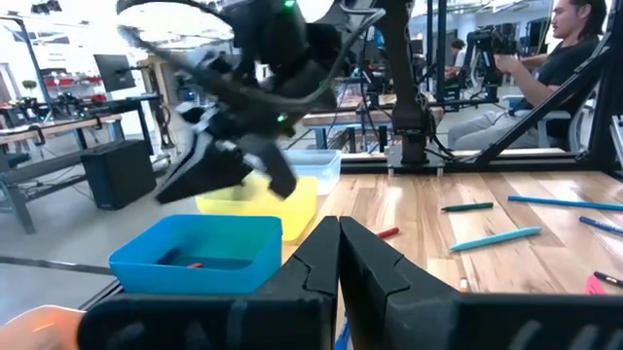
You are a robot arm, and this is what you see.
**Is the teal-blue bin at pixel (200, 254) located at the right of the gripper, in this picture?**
nope

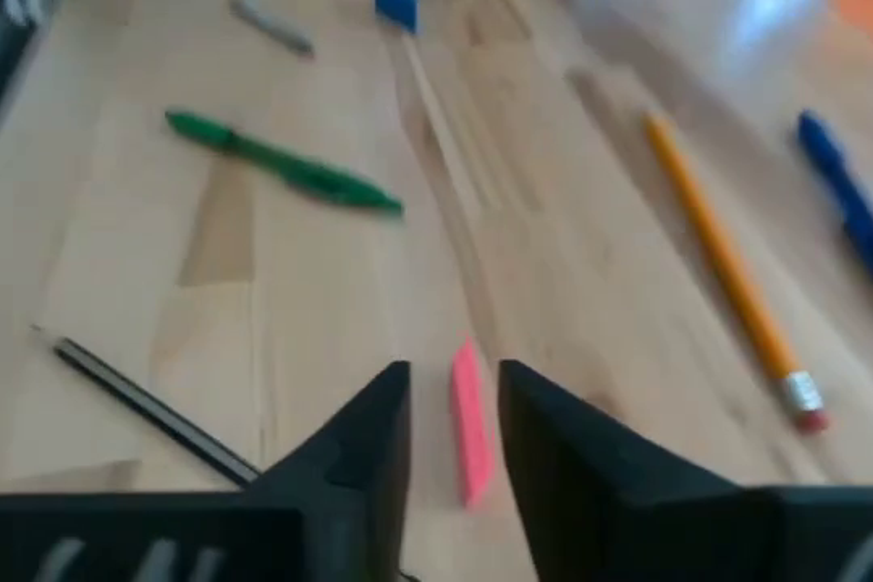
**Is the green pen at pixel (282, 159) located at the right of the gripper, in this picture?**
nope

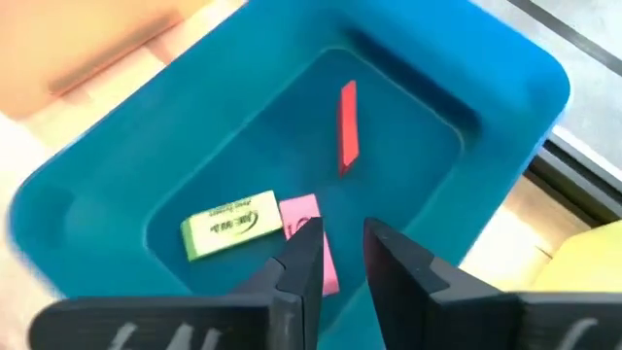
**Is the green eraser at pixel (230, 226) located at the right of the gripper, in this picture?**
nope

